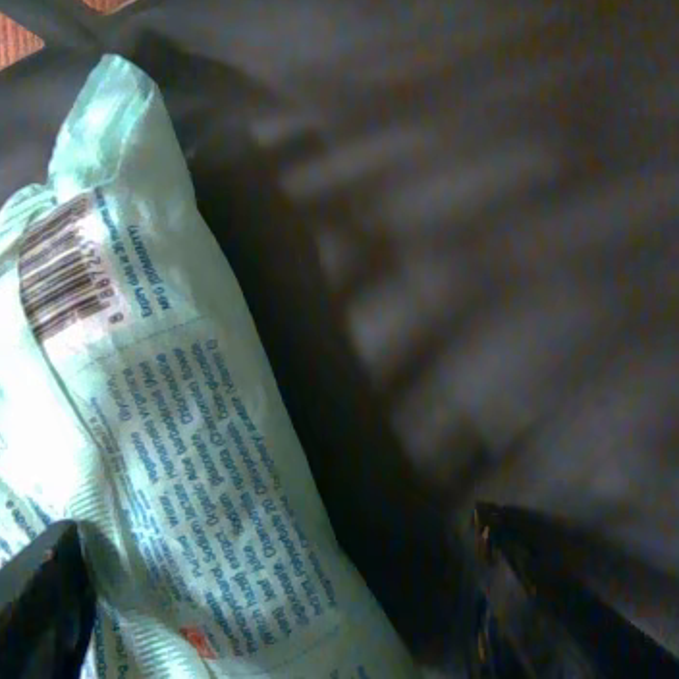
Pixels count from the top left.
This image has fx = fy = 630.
If the screen darkens row by row starting at the top, which of the pale green printed packet @ (62, 396) or the barcode goes dark first?
(A) the barcode
(B) the pale green printed packet
(A) the barcode
Moving your eyes downward from the top of the picture, which do you hit first: the pale green printed packet @ (62, 396) or the barcode?
(A) the barcode
(B) the pale green printed packet
(A) the barcode
After a quarter turn to the right, which edge would the pale green printed packet @ (62, 396) be closer to, the top or bottom?
(A) top
(B) bottom
(A) top
To set a cup down right next to the barcode, which side of the image should it go on, left or right?
(A) right
(B) left
(B) left
